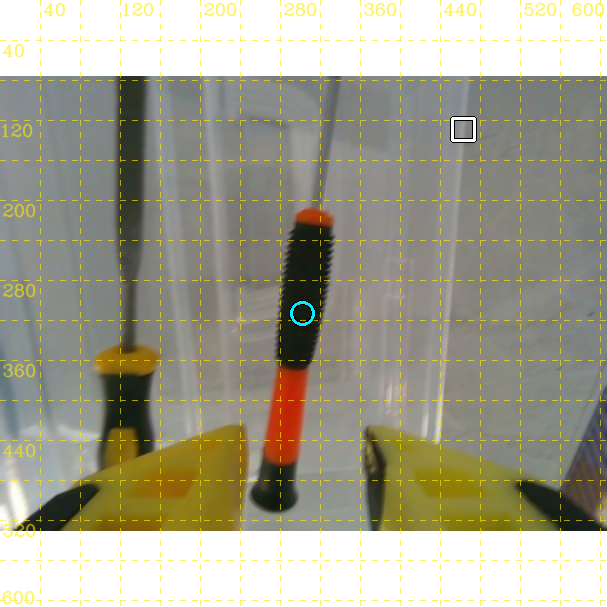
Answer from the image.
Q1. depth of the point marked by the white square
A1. 21.8 cm

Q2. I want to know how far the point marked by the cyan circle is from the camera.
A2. 10.8 cm

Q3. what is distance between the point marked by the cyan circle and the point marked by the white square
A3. 18.0 cm

